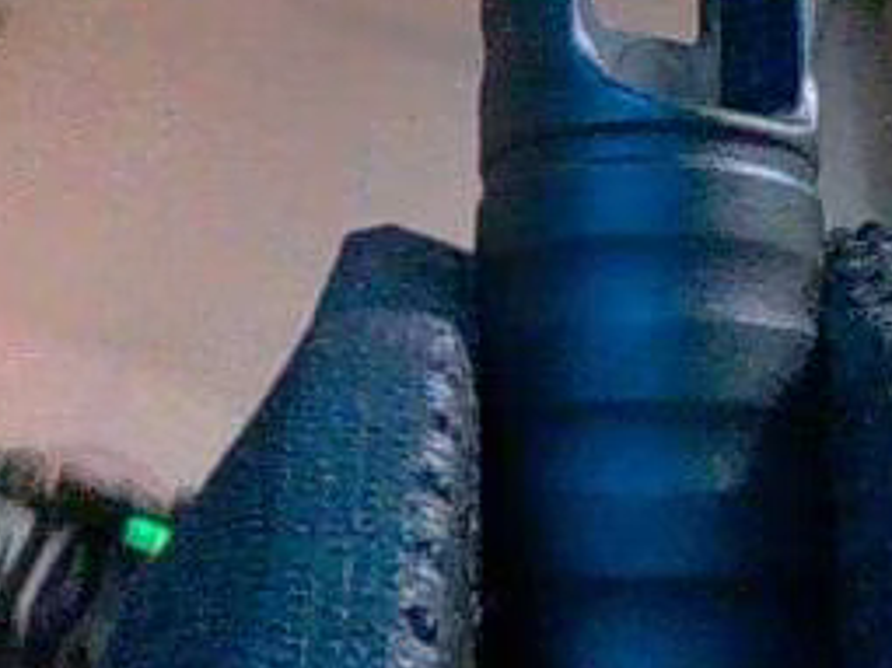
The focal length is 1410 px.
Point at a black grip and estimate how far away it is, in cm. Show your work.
Pixel: (652, 243)
Edge pixels: (484, 198), (813, 191)
Size in pixels = sqrt((813 - 484)^2 + (198 - 191)^2) = 329 px
True size: about 2.0 cm
Distance = focal length * true size / size in pixels = 1410 * 2.0 / 329 = 8.6 cm
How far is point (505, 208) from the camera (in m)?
0.087
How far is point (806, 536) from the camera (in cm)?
8.2
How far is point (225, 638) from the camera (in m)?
0.060
